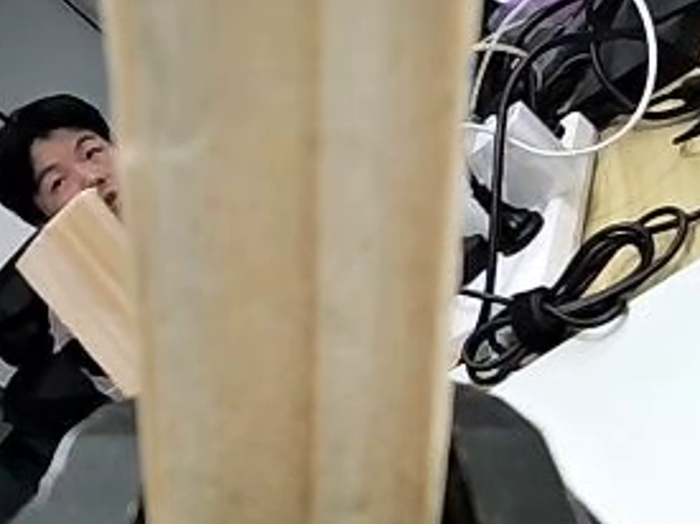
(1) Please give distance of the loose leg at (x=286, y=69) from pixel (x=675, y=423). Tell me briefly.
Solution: distance from the loose leg at (x=286, y=69) to pixel (x=675, y=423) is roughly 12.1 inches
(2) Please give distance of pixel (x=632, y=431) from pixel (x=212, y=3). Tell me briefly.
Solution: distance from pixel (x=632, y=431) to pixel (x=212, y=3) is roughly 12.7 inches
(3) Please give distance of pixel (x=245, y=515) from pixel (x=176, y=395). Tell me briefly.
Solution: distance from pixel (x=245, y=515) to pixel (x=176, y=395) is roughly 0.4 inches
